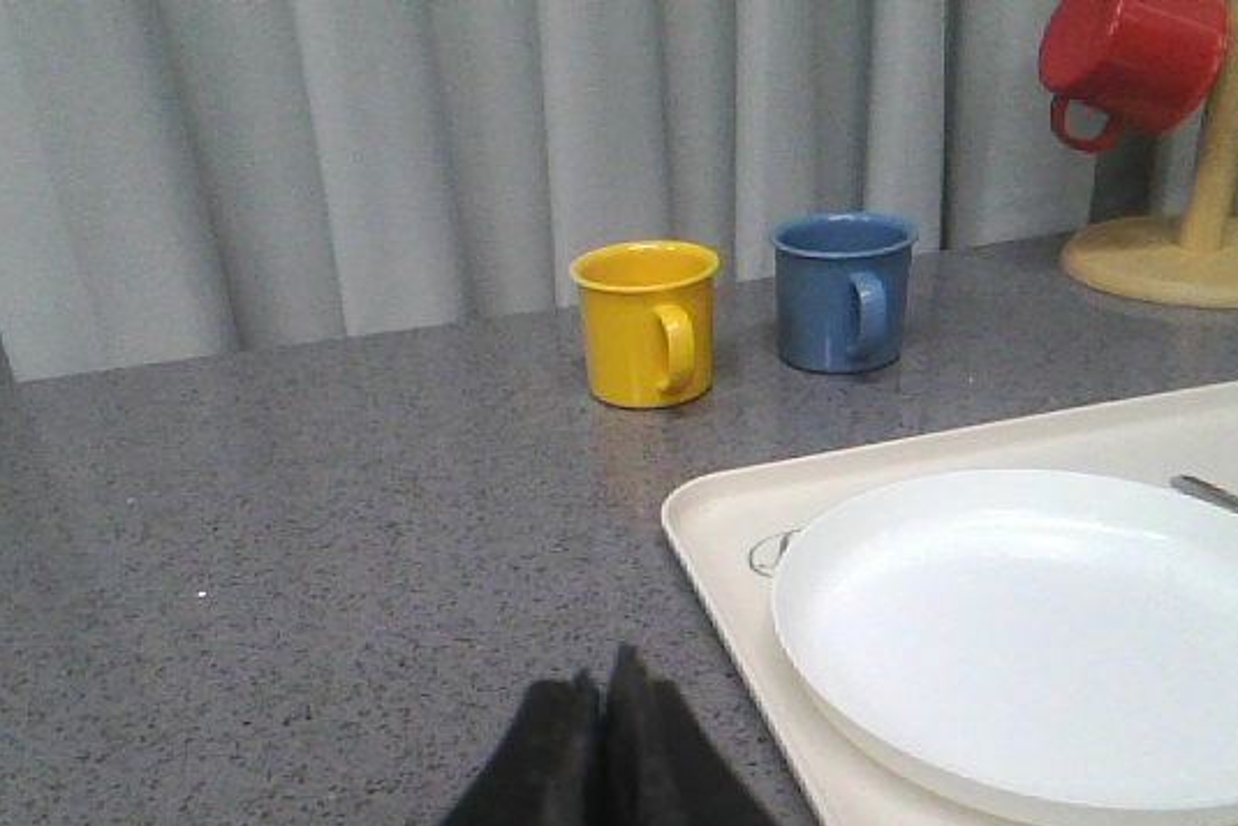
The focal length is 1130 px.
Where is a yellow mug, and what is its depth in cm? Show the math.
Position in the image: (644, 290)
Edge pixels: (584, 325), (711, 325)
Span in pixels = 711 − 584 = 127 px
Real span ≈ 6.7 cm
Depth = focal length × real span ÷ span in pixels = 1130 × 6.7 ÷ 127 = 59.6 cm
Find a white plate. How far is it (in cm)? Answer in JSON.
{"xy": [1081, 653], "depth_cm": 38.8}
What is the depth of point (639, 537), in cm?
48.3
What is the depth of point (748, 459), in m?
0.54
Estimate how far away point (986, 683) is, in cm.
37.7
